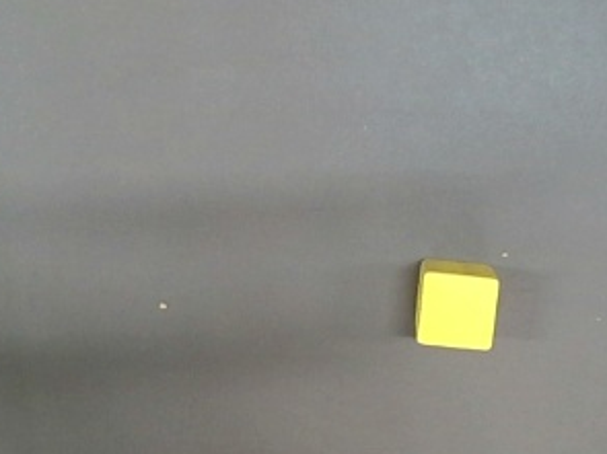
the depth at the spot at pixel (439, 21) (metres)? 0.529 metres.
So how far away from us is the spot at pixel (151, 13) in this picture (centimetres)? 55.2 centimetres.
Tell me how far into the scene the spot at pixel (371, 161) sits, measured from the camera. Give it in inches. 21.6 inches.
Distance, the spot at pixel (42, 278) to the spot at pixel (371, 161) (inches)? 10.0 inches.
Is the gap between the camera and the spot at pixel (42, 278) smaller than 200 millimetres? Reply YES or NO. NO.
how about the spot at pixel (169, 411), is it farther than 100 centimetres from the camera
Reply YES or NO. NO.
